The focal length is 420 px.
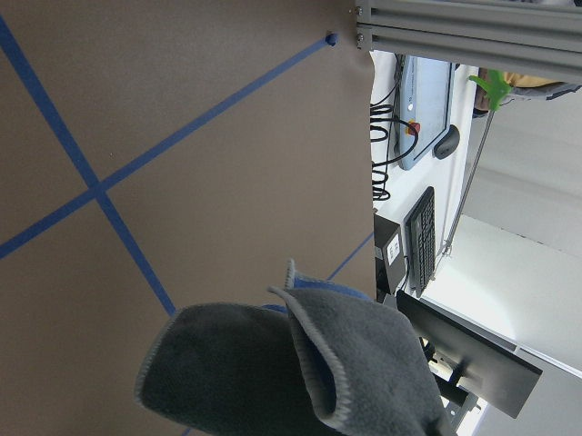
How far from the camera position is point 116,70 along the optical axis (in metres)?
0.333

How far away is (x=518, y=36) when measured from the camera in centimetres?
41.8

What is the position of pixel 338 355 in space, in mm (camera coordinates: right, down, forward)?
(22, 64, 199)

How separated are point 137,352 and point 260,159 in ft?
0.843

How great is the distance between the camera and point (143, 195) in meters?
0.394

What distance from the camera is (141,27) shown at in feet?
1.100

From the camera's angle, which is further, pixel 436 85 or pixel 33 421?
pixel 436 85

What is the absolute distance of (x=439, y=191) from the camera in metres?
1.312

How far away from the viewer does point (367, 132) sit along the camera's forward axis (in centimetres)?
66.4

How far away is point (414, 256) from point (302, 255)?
2.485 feet

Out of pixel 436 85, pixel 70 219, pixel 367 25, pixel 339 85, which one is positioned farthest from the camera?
pixel 436 85

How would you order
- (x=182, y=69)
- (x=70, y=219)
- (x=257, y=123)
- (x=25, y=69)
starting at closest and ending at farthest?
(x=25, y=69), (x=70, y=219), (x=182, y=69), (x=257, y=123)

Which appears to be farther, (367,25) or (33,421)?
(367,25)

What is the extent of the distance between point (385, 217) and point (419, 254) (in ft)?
1.093

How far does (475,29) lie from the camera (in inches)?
17.35

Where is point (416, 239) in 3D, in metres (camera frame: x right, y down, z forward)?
(0.376, 0.057, 1.269)

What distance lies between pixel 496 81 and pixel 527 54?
0.815 m

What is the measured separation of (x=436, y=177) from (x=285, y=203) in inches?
31.86

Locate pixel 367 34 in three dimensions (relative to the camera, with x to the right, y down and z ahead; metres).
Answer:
(0.095, -0.233, 0.527)

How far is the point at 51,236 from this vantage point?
343mm

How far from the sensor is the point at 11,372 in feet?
1.179

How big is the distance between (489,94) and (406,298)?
2.060 feet

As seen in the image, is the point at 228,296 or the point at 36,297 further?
the point at 228,296
